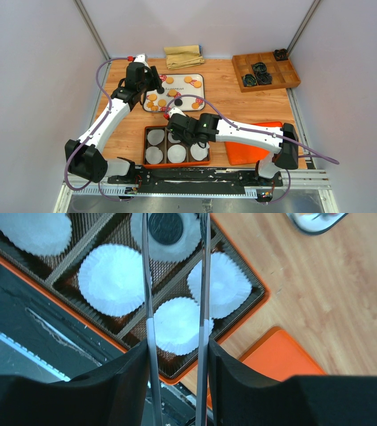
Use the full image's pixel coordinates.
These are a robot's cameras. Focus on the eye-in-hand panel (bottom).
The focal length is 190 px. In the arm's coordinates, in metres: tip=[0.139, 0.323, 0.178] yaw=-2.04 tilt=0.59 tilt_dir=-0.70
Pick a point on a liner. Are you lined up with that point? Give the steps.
Liner: at (188, 244)
Spot straight below the gripper: (167, 302)
Offset right in the image ≈ 0.032 m
Offset up in the image ≈ 0.083 m
Image right, in the arm's axes = (cos(yaw), sin(yaw)) = (cos(-2.04), sin(-2.04)) = (-0.452, -0.892)
Image up, in the arm's axes = (-sin(yaw), cos(yaw)) = (0.892, -0.452)
Move = offset right · image right + offset up · image up = 0.032 · (-0.452, -0.892) + 0.083 · (0.892, -0.452) = (0.060, -0.066) m
New position = tip + move = (0.139, 0.323) + (0.060, -0.066) = (0.199, 0.257) m
Distance to move = √(0.060² + (-0.066)²) = 0.089 m
Lined up (within 0.02 m)? 0.089 ≥ 0.02, so no
